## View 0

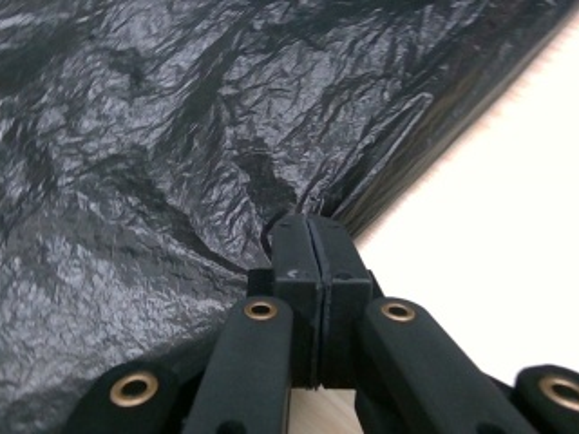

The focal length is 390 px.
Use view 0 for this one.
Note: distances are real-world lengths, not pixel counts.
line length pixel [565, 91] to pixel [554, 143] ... 1.1 inches.
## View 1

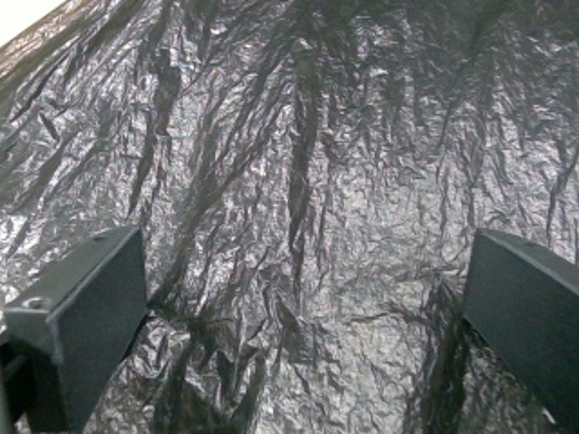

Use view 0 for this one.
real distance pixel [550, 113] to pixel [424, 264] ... 3.3 inches.
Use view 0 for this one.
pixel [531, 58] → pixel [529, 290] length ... 4.1 inches.
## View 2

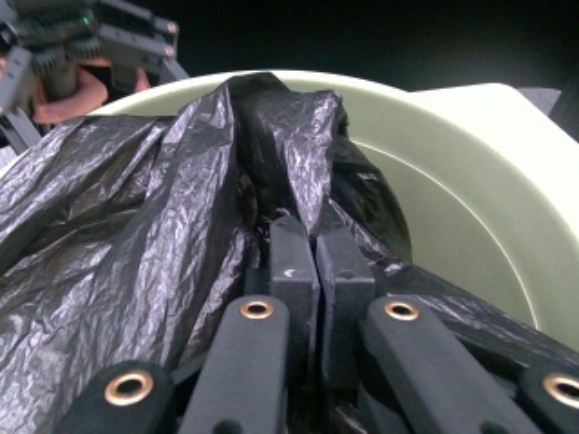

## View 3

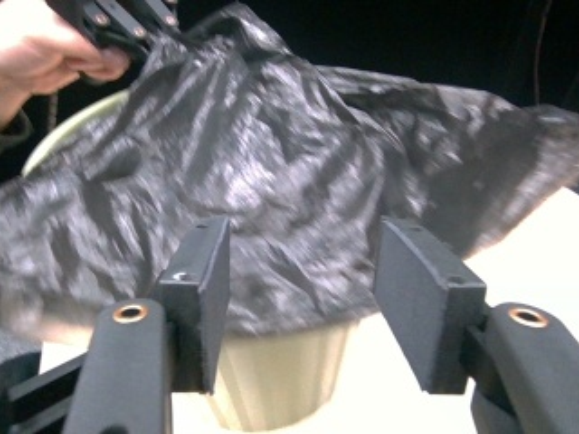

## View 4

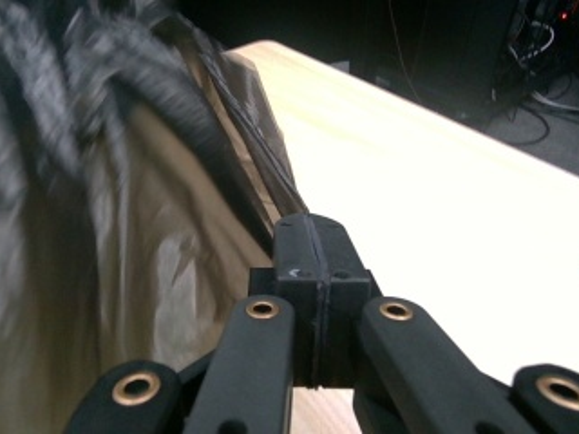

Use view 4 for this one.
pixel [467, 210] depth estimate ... 13.2 inches.
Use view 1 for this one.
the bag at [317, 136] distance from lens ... 5.7 inches.
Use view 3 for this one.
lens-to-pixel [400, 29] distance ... 51.3 inches.
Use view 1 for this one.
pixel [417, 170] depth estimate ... 5.5 inches.
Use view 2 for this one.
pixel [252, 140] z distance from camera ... 5.4 inches.
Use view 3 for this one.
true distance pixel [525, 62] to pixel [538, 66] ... 1.9 inches.
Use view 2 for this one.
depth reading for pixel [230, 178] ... 4.8 inches.
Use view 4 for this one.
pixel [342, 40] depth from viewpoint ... 61.1 inches.
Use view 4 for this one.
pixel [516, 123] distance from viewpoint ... 67.2 inches.
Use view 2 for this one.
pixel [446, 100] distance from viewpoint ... 21.4 inches.
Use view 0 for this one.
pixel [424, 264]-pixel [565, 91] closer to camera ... Pixel [424, 264].
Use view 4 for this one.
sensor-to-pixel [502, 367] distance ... 9.5 inches.
